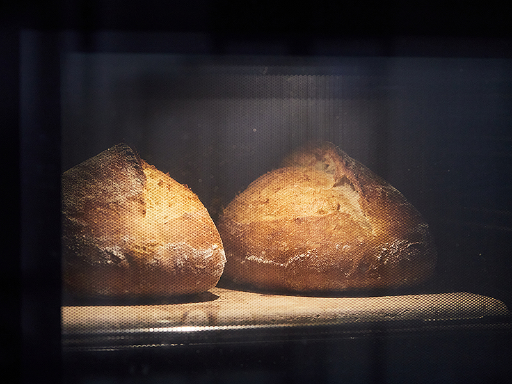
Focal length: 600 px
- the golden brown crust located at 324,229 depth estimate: 57.0 cm
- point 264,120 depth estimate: 51.2 cm
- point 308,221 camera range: 57.2 cm
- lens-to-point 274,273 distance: 57.2 cm
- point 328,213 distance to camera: 57.5 cm
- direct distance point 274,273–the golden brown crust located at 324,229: 6.4 cm
